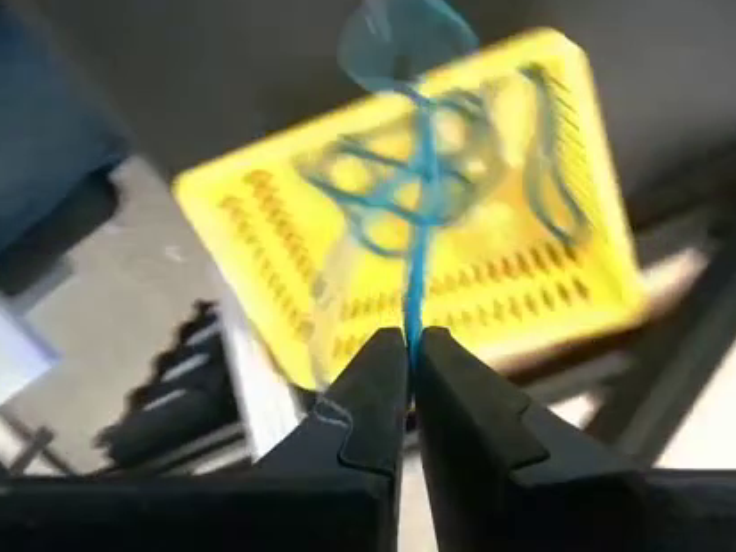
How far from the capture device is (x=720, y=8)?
22.4cm

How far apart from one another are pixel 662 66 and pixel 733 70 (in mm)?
28

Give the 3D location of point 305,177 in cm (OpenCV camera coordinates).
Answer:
(-2.9, -4.7, 27.3)

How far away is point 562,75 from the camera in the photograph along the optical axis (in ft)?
0.662

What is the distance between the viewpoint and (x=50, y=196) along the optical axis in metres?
0.606

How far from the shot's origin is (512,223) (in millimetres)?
272

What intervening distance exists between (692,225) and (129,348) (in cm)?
153.9

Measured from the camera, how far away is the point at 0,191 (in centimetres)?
57.7

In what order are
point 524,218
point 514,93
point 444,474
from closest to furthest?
point 444,474 < point 514,93 < point 524,218

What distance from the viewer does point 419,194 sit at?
0.877ft

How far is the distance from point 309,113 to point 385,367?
0.702ft

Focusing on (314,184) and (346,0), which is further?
(314,184)

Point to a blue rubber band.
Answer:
(408, 138)

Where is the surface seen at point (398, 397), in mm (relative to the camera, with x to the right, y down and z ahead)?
(4, 16, 75)

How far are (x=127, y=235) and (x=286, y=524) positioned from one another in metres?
1.423

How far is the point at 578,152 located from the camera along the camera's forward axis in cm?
22.3

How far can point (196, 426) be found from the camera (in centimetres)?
41.9
